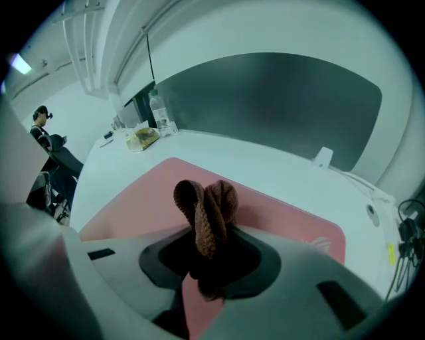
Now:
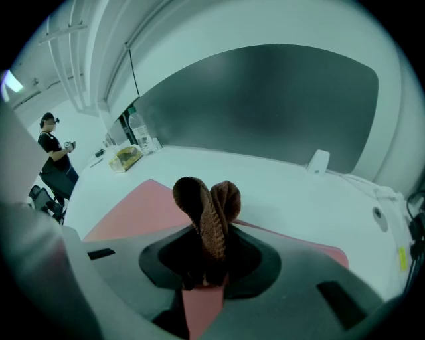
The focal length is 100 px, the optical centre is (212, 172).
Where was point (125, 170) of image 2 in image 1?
[143, 149]
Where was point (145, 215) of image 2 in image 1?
[169, 185]
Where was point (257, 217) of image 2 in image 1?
[269, 191]
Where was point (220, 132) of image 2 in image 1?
[238, 121]
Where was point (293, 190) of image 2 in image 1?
[297, 176]
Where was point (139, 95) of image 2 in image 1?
[154, 79]
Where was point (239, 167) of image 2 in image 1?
[253, 153]
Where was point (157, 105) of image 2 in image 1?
[179, 91]
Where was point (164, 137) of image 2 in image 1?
[182, 121]
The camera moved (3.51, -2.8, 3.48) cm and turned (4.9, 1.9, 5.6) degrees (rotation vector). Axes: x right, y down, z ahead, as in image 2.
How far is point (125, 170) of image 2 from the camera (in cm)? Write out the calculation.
In image 1: (143, 149)
Lens distortion: too large to triangulate
Depth by eye ≈ 33.4 cm
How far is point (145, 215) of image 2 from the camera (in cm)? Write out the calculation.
In image 1: (169, 185)
Lens distortion: too large to triangulate
Depth by eye ≈ 16.6 cm
